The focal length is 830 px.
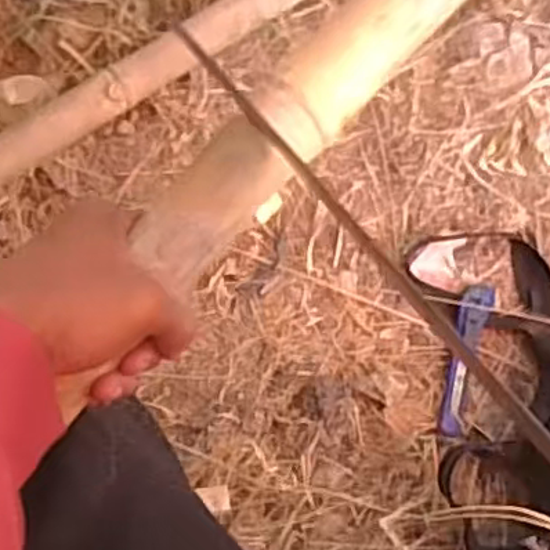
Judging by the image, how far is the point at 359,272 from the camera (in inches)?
31.50

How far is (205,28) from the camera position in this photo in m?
0.780

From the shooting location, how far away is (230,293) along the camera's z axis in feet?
2.543

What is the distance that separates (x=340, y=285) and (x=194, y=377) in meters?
0.165

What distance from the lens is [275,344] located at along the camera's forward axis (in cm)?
77.3

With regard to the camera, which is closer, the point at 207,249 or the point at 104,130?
the point at 207,249

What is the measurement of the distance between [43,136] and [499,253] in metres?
0.434

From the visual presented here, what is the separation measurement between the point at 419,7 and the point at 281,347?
437 millimetres

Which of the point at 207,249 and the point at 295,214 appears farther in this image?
the point at 295,214

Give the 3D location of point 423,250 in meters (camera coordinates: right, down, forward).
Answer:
(0.140, -0.021, 0.808)

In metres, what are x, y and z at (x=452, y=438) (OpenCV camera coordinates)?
(0.161, 0.151, 0.759)

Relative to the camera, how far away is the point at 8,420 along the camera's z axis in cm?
28.8

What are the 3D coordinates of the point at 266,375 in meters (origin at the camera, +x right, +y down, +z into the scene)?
(-0.009, 0.094, 0.764)

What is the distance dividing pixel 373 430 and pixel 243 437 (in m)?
0.119

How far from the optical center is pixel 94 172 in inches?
30.67

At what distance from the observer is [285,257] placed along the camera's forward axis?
797 mm

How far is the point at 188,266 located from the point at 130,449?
3.84 inches

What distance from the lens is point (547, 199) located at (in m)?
0.824

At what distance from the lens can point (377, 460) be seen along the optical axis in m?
0.752

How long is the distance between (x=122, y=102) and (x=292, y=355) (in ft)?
0.901
